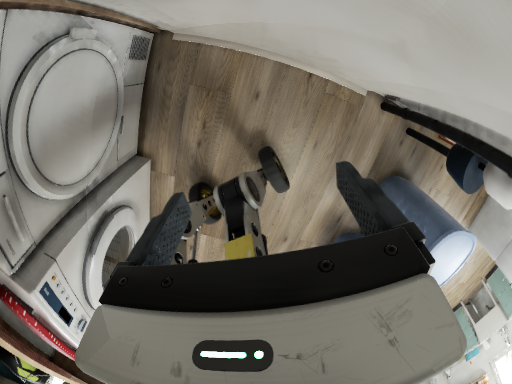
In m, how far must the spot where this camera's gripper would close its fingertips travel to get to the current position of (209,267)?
0.092

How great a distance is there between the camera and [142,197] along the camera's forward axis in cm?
100.6

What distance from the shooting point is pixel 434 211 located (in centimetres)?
67.9

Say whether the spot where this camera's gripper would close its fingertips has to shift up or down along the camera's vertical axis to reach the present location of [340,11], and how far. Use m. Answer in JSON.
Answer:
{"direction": "up", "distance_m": 0.224}

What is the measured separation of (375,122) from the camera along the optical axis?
88.7 centimetres

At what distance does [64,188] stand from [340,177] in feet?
2.260

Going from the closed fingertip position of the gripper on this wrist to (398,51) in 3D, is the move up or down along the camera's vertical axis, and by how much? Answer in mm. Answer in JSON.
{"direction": "up", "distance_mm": 210}

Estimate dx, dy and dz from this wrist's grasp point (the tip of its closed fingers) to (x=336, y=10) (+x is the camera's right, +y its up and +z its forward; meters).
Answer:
(0.099, 0.227, 0.038)

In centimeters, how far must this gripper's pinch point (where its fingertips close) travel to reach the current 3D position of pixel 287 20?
34.3

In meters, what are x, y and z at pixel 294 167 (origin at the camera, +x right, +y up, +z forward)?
(0.185, 0.118, 1.021)

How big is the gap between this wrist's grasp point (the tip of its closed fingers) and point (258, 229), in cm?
36.5

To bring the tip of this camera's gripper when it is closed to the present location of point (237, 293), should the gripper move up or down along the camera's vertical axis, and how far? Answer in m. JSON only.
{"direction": "down", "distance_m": 0.030}

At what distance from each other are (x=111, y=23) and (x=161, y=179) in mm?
798

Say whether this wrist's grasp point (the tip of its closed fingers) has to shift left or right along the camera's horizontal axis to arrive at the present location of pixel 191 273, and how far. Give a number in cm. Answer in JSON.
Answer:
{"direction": "left", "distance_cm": 2.3}

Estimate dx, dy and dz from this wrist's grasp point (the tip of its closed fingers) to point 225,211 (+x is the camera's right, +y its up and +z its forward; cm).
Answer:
(-7.4, -4.8, 35.1)

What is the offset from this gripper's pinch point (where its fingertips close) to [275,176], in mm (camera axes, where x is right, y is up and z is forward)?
(72, 57, 665)

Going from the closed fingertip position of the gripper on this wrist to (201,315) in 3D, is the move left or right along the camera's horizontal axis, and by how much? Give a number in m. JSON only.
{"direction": "left", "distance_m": 0.017}

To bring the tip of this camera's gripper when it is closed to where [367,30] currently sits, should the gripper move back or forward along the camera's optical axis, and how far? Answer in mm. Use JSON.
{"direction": "forward", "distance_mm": 59}

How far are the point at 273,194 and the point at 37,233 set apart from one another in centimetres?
101.5

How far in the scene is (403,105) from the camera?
0.768m
